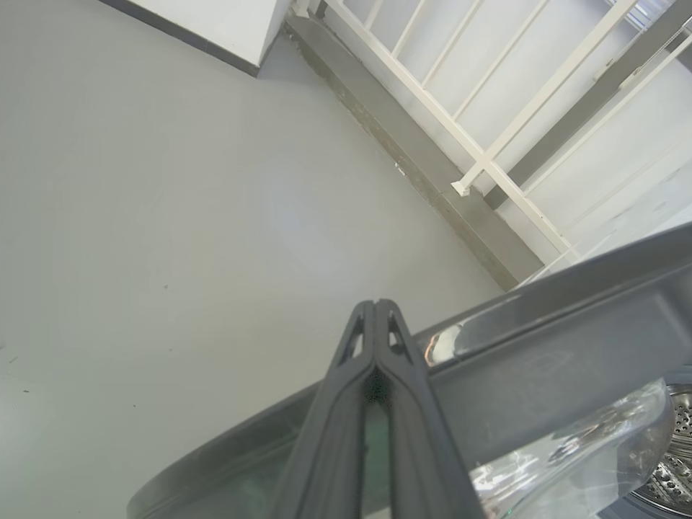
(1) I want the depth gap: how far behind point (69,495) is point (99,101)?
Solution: 45.5 cm.
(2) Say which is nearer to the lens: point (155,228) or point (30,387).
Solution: Point (30,387).
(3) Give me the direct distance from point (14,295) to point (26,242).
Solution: 11.3 cm.
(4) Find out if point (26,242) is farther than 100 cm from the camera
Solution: No.
